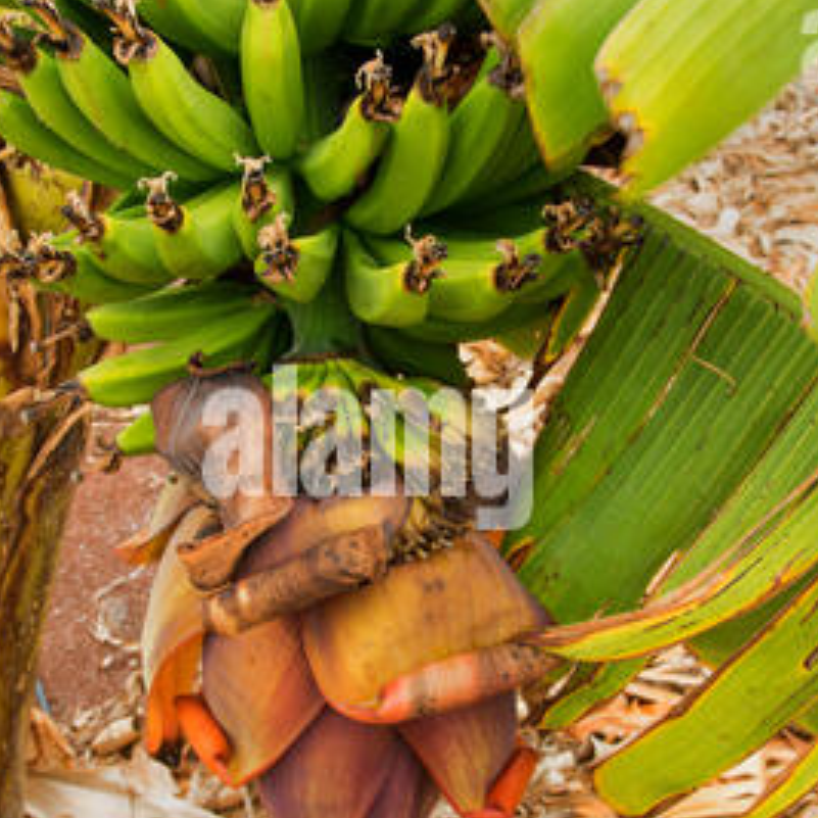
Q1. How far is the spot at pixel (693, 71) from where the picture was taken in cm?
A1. The distance from the camera to the spot at pixel (693, 71) is 56.9 centimetres.

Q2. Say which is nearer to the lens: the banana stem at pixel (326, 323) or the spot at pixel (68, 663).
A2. The banana stem at pixel (326, 323) and the spot at pixel (68, 663) differ in depth, and the closer of them is the banana stem at pixel (326, 323).

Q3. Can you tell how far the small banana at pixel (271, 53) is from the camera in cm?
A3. The range from the camera to the small banana at pixel (271, 53) is 79.3 centimetres.

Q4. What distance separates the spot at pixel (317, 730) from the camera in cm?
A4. Judging by eye, the spot at pixel (317, 730) is 83.4 centimetres from the camera.

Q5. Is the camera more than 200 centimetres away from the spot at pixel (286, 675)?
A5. No.

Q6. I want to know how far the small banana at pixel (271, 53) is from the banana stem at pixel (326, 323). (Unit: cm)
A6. From the small banana at pixel (271, 53) to the banana stem at pixel (326, 323) it is 15.9 centimetres.

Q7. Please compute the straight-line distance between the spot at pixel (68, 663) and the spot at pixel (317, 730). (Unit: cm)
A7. Taking depth into account, the spot at pixel (68, 663) and the spot at pixel (317, 730) are 125.5 centimetres apart.

